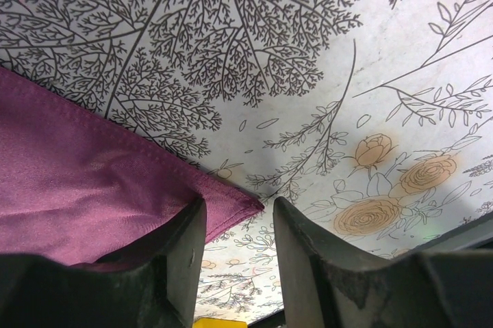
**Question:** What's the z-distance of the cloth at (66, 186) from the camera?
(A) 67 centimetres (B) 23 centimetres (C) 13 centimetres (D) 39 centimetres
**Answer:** C

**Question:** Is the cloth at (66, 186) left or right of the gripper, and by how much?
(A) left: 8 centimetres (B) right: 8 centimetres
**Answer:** A

